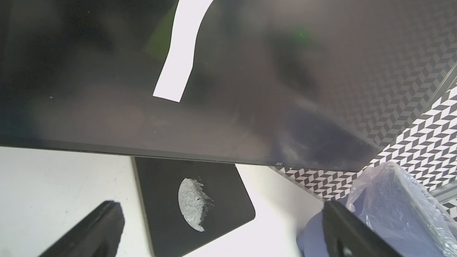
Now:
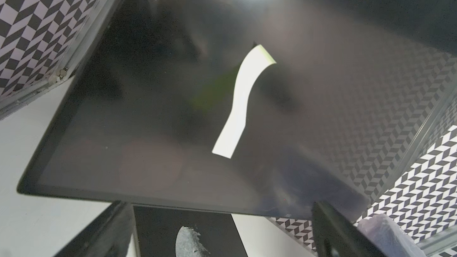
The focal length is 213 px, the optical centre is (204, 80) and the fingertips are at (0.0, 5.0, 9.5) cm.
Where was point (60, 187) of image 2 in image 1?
[19, 137]
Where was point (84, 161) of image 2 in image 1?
[34, 112]
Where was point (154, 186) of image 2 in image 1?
[120, 136]
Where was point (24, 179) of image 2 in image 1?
out of view
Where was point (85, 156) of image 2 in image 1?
[33, 107]
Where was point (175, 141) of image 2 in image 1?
[129, 90]
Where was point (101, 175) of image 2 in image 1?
[58, 125]
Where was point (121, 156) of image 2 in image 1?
[73, 107]
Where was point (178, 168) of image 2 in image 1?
[140, 118]
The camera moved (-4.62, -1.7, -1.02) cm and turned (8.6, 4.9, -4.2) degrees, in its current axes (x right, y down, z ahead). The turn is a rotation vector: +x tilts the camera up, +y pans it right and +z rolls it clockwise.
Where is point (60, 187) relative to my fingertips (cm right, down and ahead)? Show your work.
Match in image 1: (19, 137)
Lens distortion: small
Without the rotation = (19, 137) rotated by (-8.6, -4.9, 4.2) degrees = (-32, 163)
Shift in x = -32 - 60 = -92 px
Pixels from centre = -32 - 204 = -236 px
Depth = (focal length · move right - pixels from centre · move ahead) / shift = (213 · (-4.62) - (-236) · (-1.02)) / (-92) = (-984.06 - 240.72) / (-92) = -1224.78 / (-92) = 13.3 cm
Right of the camera ≈ -9.1 cm
Down from the camera ≈ 6.3 cm
From the fingertips = (right, down, depth) - fingertips = (-9.1, 6.3, 13.3) - (0.0, 5.0, 9.5) = (-9.1, 1.3, 3.8) cm
Would the fingertips close on that exact spot? no
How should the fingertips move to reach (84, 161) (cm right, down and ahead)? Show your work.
Match in image 1: (34, 112)
Lens distortion: small
Without the rotation = (34, 112) rotated by (-8.6, -4.9, 4.2) degrees = (-8, 135)
Shift in x = -8 - 84 = -92 px
Pixels from centre = -8 - 204 = -212 px
Depth = (focal length · move right - pixels from centre · move ahead) / shift = (213 · (-4.62) - (-212) · (-1.02)) / (-92) = (-984.06 - 216.24) / (-92) = -1200.3 / (-92) = 13.0 cm
Right of the camera ≈ -7.4 cm
Down from the camera ≈ 4.6 cm
From the fingertips = (right, down, depth) - fingertips = (-7.4, 4.6, 13.0) - (0.0, 5.0, 9.5) = (-7.4, -0.4, 3.5) cm
Would the fingertips close on that exact spot? no
